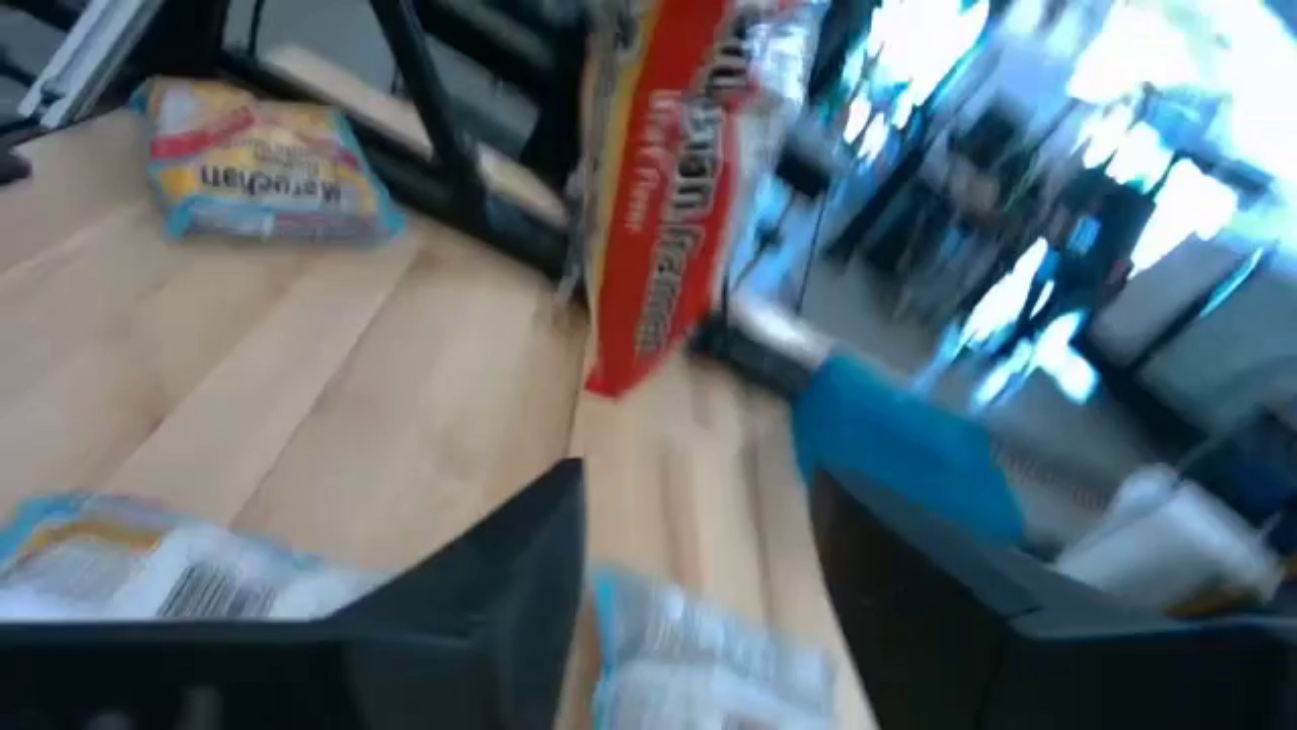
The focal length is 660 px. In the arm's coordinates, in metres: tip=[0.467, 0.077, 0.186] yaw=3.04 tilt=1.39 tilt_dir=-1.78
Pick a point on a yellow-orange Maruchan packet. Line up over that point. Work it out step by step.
Yellow-orange Maruchan packet: at (258, 171)
Where the gripper would land: below the image
Error right in the image ≈ -0.187 m
Error up in the image ≈ 0.309 m
Image right, in the arm's axes = (cos(yaw), sin(yaw)) = (cos(3.04), sin(3.04)) = (-0.995, 0.101)
Image up, in the arm's axes = (-sin(yaw), cos(yaw)) = (-0.101, -0.995)
Move = error right × image right + error up × image up = -0.187 × (-0.995, 0.101) + 0.309 × (-0.101, -0.995) = (0.155, -0.326) m
New position = tip + move = (0.467, 0.077) + (0.155, -0.326) = (0.622, -0.249) m
Length of the move = √(0.155² + (-0.326)²) = 0.361 m
Lined up before the move (within 0.02 m)? 0.361 ≥ 0.02, so no
